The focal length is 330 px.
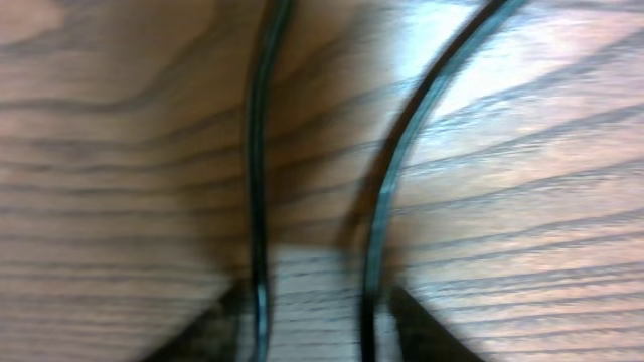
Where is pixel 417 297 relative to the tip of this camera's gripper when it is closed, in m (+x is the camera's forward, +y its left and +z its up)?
(0.001, -0.029, 0.000)

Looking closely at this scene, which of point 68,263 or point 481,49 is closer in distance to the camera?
point 481,49

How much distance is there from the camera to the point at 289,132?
8.0 centimetres

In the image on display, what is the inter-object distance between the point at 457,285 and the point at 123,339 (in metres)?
0.106

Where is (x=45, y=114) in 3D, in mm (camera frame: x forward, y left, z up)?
(80, 69, 17)

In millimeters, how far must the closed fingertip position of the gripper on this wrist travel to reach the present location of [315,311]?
7

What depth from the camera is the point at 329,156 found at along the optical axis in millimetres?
82

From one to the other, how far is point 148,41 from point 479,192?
0.088m

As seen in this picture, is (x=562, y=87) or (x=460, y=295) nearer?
(x=562, y=87)

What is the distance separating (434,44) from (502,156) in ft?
0.107

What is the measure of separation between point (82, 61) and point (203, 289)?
0.220 feet

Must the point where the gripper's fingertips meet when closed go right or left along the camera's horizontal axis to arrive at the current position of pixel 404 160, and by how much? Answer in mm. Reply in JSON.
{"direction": "right", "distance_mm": 21}

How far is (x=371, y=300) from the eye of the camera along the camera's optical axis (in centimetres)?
9.6

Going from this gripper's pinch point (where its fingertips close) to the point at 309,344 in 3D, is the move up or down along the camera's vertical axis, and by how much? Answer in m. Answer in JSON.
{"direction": "down", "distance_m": 0.018}

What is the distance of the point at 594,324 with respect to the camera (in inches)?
3.87

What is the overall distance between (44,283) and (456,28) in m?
0.133

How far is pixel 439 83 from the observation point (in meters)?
0.075

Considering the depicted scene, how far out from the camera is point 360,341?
0.102 meters

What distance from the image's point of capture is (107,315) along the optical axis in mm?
101

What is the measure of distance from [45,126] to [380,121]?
8.3cm

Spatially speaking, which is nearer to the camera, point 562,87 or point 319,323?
point 562,87

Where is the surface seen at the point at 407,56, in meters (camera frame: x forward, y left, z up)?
(0.074, -0.019, 0.028)

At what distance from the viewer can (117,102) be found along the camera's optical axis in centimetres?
7.8

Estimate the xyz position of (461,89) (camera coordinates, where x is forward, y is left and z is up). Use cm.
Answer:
(7.6, -3.2, 2.1)

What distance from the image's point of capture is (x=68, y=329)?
0.339ft
